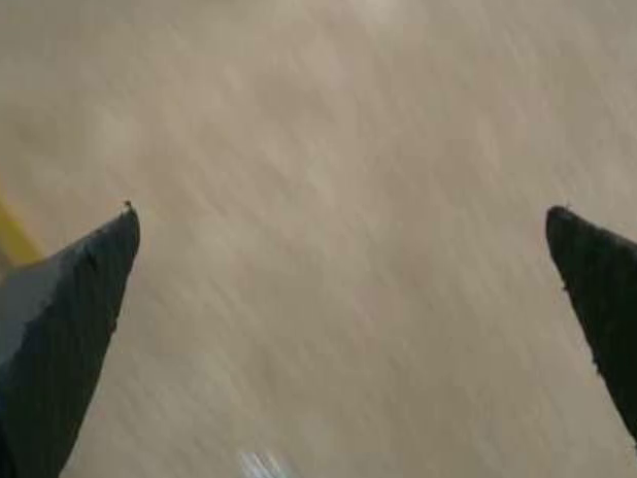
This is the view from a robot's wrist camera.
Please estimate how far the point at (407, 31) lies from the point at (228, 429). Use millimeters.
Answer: 435 millimeters.
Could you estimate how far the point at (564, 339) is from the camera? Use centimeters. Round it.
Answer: 44 centimeters.
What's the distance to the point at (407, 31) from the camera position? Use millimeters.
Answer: 647 millimeters.
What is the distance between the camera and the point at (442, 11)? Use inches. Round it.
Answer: 26 inches.
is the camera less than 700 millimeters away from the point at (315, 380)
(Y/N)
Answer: Y.
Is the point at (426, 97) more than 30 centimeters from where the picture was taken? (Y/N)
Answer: Y.
